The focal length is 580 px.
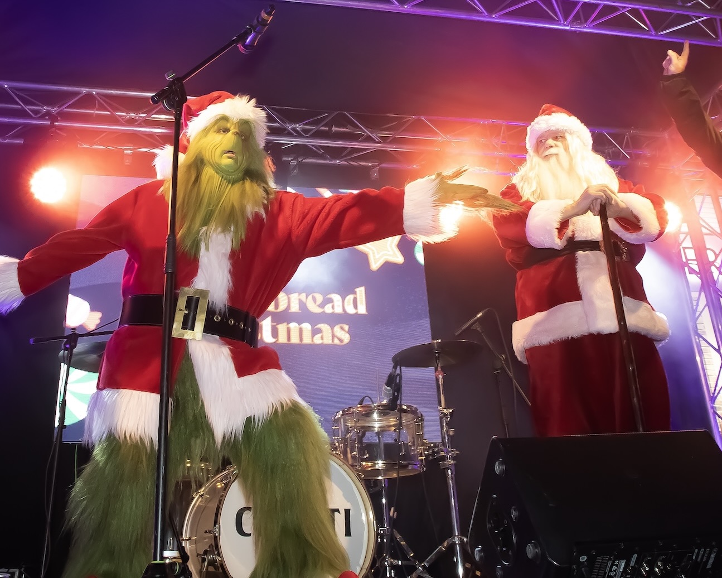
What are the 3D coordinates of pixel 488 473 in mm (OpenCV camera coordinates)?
(361, 525, 1654)

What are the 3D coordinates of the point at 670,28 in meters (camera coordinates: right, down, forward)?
(2.15, -1.80, 4.04)

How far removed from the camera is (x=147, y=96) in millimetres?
4195

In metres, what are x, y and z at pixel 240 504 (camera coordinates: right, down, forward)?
(-0.43, 0.76, 2.04)

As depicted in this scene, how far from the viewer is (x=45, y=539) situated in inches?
121

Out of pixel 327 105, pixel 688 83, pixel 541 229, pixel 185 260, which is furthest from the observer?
pixel 327 105

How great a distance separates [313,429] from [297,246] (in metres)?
0.65

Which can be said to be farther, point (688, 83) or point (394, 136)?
point (394, 136)

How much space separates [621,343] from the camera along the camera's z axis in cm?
238

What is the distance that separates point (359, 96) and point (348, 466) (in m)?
3.10

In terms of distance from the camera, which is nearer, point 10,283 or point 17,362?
point 10,283

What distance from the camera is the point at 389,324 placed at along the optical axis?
14.4 feet

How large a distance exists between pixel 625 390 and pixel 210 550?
1790 mm

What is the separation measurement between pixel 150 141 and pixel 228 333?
3220 millimetres

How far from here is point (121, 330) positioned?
181 centimetres

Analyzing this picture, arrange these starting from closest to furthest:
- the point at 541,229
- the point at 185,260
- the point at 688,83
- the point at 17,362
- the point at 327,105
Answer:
the point at 185,260 → the point at 541,229 → the point at 688,83 → the point at 17,362 → the point at 327,105

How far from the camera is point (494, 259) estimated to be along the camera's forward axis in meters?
5.00

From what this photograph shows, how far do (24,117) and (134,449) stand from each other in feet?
11.7

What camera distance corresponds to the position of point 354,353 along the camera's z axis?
4.25 metres

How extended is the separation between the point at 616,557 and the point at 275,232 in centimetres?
140

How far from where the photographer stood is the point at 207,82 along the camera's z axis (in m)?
4.20

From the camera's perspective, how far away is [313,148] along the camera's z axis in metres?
4.80

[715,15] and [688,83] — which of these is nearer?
[688,83]
